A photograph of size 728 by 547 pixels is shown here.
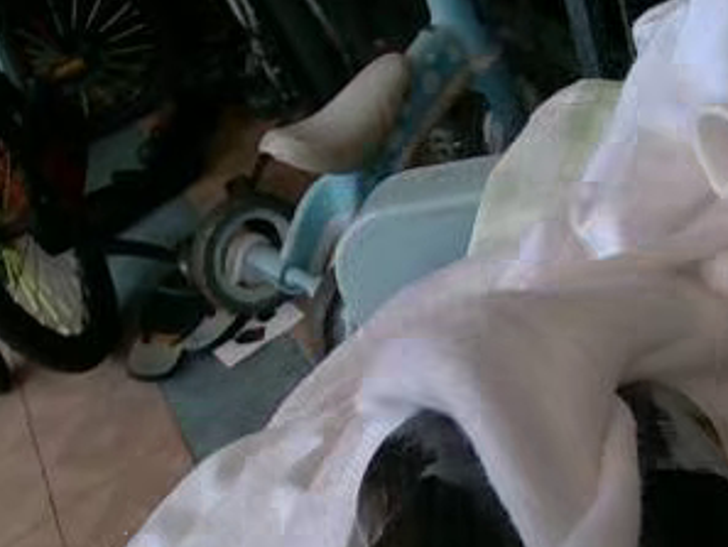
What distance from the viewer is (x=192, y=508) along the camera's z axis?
0.579 ft

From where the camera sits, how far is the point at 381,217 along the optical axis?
1.129 feet

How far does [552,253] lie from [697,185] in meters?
0.028

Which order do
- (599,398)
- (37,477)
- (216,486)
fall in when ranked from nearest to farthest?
(599,398) < (216,486) < (37,477)

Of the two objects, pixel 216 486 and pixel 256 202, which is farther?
pixel 256 202

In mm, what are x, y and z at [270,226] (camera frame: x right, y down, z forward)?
(-123, -61, 1384)

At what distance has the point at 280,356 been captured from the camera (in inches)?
52.23

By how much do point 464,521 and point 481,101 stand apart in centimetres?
129.5

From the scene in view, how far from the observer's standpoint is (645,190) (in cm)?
14.7

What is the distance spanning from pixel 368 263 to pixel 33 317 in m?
1.046

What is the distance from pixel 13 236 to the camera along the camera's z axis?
1.404 m

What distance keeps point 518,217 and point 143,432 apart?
1.113 meters

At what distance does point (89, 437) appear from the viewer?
4.469 feet

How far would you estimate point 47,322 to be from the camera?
1427 millimetres

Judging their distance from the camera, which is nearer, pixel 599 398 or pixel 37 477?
pixel 599 398

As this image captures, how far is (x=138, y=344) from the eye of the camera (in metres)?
1.418

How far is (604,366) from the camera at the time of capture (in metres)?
0.082

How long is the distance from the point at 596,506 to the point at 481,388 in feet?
0.043

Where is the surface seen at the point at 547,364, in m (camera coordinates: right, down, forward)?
(0.015, 0.007, 0.078)

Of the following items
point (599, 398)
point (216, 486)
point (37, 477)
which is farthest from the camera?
point (37, 477)

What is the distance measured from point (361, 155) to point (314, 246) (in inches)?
6.00

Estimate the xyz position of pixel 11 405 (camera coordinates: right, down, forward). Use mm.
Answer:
(-506, 195, 1486)
